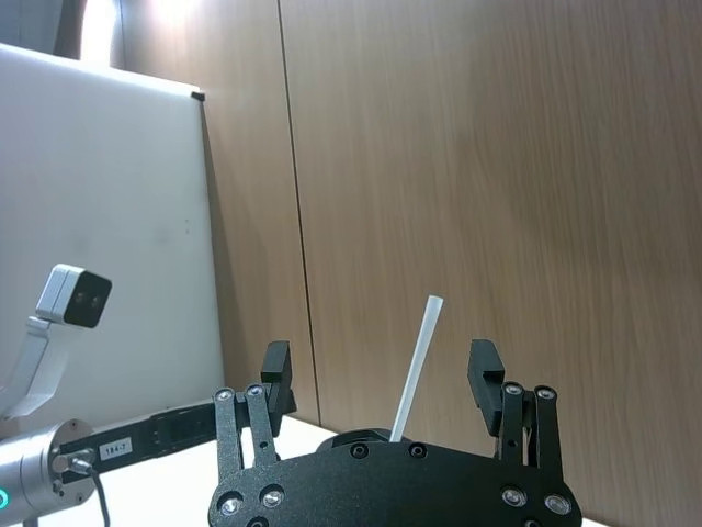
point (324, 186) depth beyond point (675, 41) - 31.0 centimeters
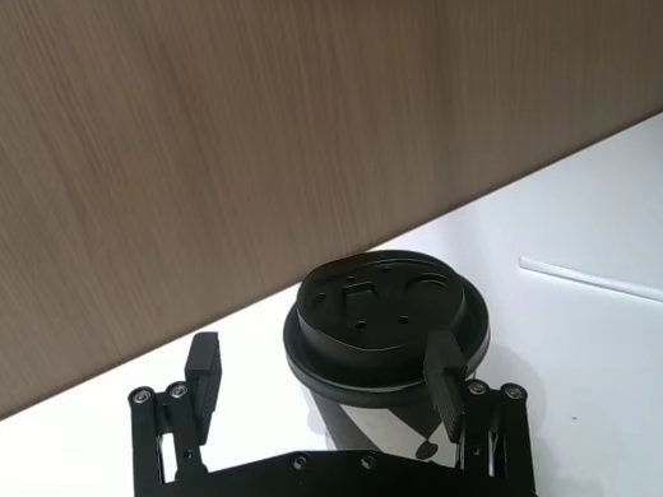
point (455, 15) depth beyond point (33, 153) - 13.0 centimeters
